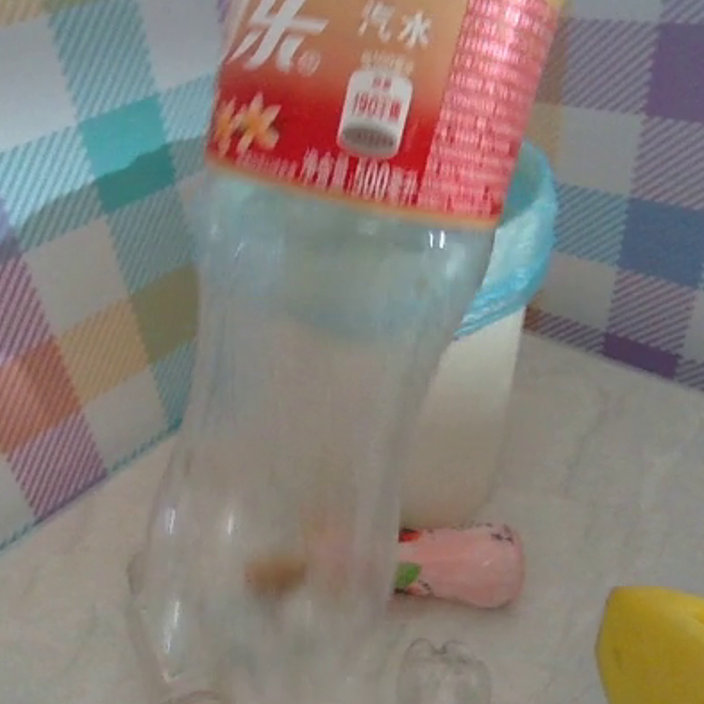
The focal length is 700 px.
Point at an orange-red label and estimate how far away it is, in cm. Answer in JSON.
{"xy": [383, 63], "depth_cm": 11.2}
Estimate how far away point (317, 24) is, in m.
0.114
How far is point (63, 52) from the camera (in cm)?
57.6
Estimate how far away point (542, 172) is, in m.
0.505
